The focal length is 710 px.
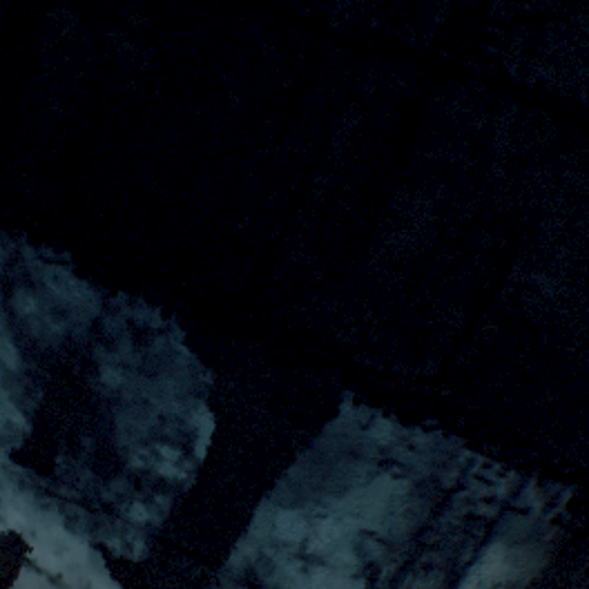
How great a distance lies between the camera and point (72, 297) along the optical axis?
94cm

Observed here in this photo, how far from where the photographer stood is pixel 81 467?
971 millimetres

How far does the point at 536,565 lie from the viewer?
90 centimetres

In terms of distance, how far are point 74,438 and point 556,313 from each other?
62cm

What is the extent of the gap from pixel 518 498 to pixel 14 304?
0.70m

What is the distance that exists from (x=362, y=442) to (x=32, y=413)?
46 centimetres

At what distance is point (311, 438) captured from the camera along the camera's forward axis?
0.92m

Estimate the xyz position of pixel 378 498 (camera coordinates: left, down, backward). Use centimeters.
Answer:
(-10, 26, -91)

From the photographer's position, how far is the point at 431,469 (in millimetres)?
900

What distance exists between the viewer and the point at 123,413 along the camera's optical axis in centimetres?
95

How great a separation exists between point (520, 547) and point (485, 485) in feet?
0.30

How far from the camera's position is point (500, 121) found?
836 millimetres

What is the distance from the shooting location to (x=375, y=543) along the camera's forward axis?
92 cm

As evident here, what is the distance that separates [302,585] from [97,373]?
1.33 ft

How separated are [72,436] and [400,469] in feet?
1.47

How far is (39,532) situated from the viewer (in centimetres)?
99

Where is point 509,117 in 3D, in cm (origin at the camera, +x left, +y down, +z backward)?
(-21, -17, -83)

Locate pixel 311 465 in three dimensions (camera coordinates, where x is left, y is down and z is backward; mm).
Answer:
(-19, 225, -921)
